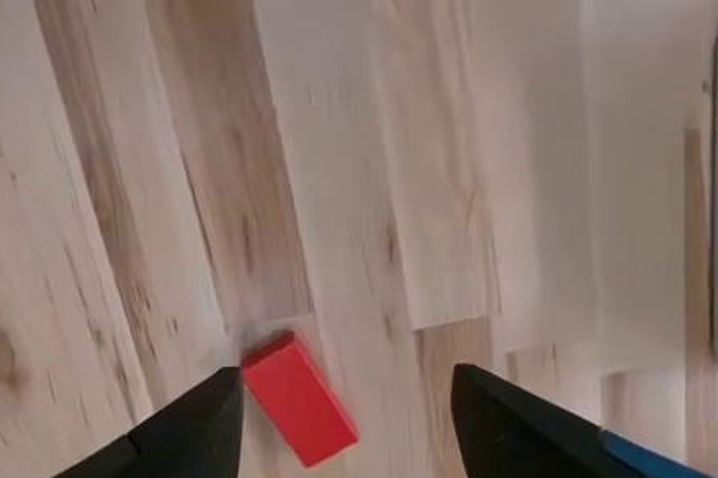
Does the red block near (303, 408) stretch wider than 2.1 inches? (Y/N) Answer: N.
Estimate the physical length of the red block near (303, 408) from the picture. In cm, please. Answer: Roughly 6.2 centimeters at its longest.
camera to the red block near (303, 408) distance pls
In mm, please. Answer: Close to 248 millimeters.
